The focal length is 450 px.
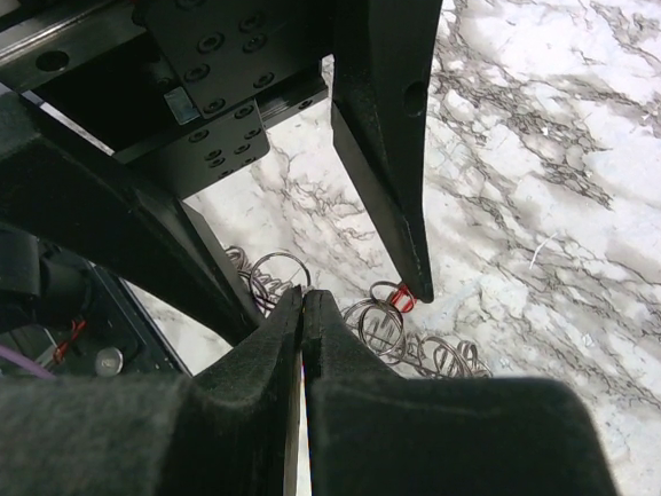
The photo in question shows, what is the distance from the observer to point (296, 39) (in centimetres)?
11.3

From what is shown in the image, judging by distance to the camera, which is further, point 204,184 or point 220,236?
point 220,236

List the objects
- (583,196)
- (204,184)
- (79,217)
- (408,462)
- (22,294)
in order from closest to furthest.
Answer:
(408,462) < (79,217) < (204,184) < (22,294) < (583,196)

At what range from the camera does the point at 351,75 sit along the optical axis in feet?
0.38

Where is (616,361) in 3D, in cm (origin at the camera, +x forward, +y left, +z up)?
(35.9, -22.8, -9.0)

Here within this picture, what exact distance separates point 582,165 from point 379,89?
369mm

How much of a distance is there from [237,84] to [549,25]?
450mm

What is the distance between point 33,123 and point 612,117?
0.47 metres

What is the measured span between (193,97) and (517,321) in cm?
34.5

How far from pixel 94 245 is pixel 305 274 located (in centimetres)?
32.9

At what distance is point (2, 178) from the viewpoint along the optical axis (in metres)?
0.08

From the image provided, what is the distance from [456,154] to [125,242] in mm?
377

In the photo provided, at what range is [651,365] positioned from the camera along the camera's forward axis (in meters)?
0.35

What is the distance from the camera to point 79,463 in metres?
0.03

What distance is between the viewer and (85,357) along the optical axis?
447mm

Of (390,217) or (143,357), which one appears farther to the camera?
(143,357)

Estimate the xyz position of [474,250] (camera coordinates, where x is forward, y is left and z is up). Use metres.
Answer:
(0.403, -0.129, -0.002)

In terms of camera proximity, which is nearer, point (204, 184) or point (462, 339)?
point (204, 184)

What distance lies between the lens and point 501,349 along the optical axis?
14.85 inches

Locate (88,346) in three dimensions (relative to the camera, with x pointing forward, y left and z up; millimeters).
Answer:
(450, 243, -99)

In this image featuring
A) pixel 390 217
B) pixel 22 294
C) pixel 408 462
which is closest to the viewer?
pixel 408 462

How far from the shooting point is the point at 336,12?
10.3cm

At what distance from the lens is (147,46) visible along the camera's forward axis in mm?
109
